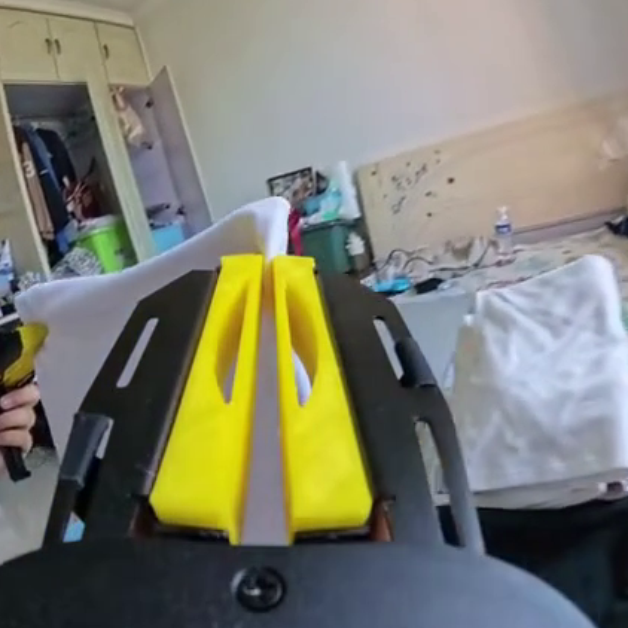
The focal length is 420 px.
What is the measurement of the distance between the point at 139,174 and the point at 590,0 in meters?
4.61

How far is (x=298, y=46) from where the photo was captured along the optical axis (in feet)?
11.09

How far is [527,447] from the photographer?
0.73 meters

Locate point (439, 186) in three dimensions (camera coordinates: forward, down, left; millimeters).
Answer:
(3294, -1021, -1041)

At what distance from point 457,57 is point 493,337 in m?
2.93

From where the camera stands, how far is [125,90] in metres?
3.95

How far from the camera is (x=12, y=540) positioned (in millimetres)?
2104

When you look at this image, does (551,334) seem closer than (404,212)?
Yes

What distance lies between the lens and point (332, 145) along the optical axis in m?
3.58

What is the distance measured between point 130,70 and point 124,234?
193.3cm

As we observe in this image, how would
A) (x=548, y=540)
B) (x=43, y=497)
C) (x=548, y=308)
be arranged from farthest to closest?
(x=43, y=497) > (x=548, y=308) > (x=548, y=540)

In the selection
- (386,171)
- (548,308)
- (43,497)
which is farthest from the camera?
(386,171)

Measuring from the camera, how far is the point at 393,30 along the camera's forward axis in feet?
9.91

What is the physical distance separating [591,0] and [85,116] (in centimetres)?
490.3

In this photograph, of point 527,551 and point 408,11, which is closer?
point 527,551

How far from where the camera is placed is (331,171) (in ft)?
11.89

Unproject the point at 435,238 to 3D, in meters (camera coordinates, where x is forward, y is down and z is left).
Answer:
(3.412, -0.611, -1.012)

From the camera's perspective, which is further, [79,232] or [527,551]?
[79,232]

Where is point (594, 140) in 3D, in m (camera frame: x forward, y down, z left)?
(2.672, -1.249, -2.163)

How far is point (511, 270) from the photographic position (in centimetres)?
249.7

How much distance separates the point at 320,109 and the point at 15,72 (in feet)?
9.29

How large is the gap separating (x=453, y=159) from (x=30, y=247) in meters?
3.64

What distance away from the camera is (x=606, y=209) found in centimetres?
277.3
